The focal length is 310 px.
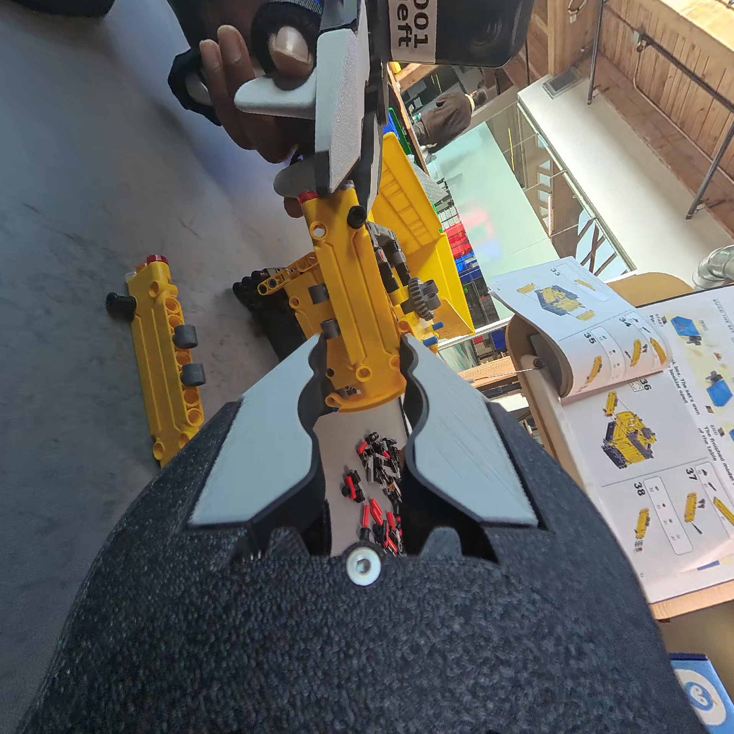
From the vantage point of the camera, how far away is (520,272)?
14.99 inches

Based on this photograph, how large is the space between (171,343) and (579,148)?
5881 millimetres

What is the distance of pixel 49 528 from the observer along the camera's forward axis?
0.307ft

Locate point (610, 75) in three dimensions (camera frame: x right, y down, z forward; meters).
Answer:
(3.405, -4.067, 4.303)

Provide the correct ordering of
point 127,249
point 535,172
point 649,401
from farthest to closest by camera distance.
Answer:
point 535,172, point 649,401, point 127,249

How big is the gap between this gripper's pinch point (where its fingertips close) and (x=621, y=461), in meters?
0.330

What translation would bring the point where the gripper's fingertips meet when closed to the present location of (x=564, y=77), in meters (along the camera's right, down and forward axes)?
(3.015, -4.399, 4.541)

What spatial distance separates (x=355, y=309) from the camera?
14.0cm

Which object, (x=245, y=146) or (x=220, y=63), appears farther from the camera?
(x=245, y=146)

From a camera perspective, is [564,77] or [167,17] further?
[564,77]

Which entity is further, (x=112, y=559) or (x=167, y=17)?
(x=167, y=17)

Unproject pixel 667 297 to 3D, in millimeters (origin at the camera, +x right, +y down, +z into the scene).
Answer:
(359, -83, 368)

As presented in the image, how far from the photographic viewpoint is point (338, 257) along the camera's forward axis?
0.441 feet

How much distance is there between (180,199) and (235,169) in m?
0.084

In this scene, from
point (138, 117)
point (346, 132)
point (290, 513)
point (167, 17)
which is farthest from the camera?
point (167, 17)

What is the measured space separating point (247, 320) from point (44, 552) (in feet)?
0.456

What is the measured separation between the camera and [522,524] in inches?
2.44

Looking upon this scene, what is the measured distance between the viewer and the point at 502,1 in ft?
0.525

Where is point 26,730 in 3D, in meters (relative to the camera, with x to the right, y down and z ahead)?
(-0.043, 0.046, 0.039)

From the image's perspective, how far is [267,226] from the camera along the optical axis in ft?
0.848

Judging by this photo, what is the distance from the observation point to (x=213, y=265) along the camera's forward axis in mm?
190

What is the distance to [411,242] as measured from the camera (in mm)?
587

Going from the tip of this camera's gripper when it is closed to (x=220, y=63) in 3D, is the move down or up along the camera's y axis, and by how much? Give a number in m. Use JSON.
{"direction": "up", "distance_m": 0.145}

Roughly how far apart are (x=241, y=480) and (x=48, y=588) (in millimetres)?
77

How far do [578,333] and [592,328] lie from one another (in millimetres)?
20

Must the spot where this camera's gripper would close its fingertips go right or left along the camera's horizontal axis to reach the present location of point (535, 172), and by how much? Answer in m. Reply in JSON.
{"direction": "right", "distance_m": 2.523}

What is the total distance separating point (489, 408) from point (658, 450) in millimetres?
359
